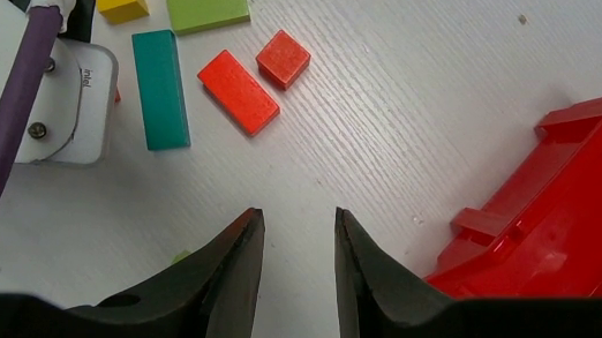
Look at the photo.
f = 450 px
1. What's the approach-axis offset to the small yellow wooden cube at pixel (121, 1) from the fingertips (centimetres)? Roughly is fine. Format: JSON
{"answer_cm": 17}
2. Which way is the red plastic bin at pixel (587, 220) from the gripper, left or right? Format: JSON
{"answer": "right"}
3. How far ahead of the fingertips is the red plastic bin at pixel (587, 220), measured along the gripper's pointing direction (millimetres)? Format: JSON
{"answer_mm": 90}
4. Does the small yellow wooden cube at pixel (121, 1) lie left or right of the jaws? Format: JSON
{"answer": "left"}
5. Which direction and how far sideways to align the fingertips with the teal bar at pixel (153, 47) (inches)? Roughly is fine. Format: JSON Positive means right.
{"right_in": -4}
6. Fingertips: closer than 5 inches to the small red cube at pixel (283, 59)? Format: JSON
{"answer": false}
